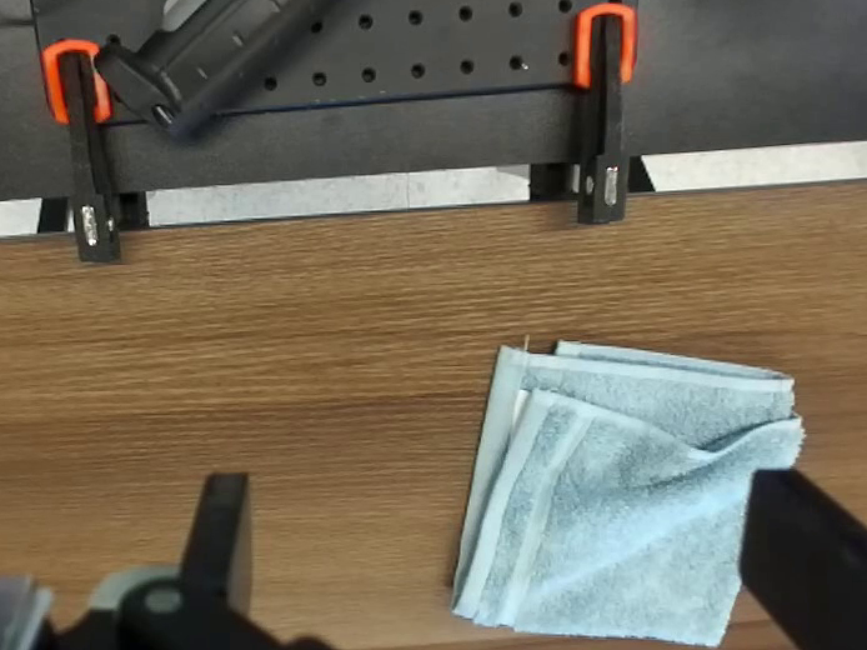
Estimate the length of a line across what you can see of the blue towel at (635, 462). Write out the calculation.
Physical size ≈ 18.2 cm
Endpoints: (608, 638), (653, 353)
Size in the image = √((653 − 608)² + (638 − 353)²) = 289 px
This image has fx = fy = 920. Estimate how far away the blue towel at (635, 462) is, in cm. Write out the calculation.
Depth = focal length × physical size ÷ size in the image = 920 × 18.2 ÷ 289 = 57.9 cm
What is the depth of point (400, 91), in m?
0.474
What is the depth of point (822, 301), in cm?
53.0
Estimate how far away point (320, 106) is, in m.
0.481
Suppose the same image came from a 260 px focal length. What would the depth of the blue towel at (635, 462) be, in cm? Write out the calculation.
Depth = focal length × physical size ÷ size in the image = 260 × 18.2 ÷ 289 = 16.4 cm
